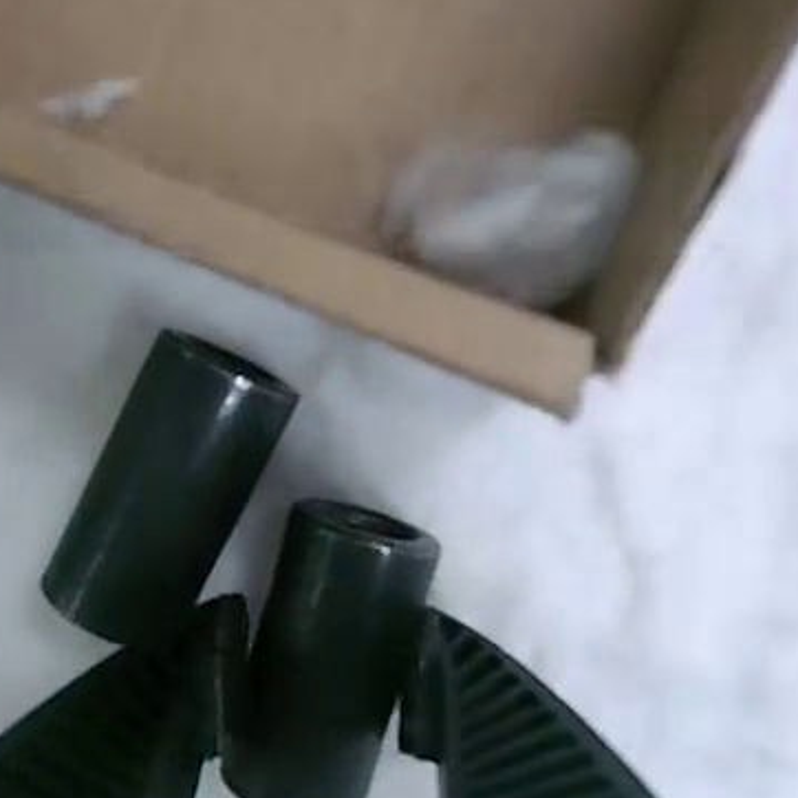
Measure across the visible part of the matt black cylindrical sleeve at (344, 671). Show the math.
Physical size ≈ 1.9 cm
Opposite edges: (252, 639), (402, 691)
Size in the image = √((402 − 252)² + (691 − 639)²) = 159 px
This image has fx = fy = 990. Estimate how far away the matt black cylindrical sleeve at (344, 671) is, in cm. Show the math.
Depth = focal length × physical size / size in the image = 990 × 1.9 / 159 = 11.8 cm
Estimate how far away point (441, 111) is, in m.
0.12
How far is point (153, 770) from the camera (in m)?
0.10
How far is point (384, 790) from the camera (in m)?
0.14
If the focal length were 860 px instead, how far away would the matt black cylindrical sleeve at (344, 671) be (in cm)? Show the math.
Depth = focal length × physical size / size in the image = 860 × 1.9 / 159 = 10.3 cm
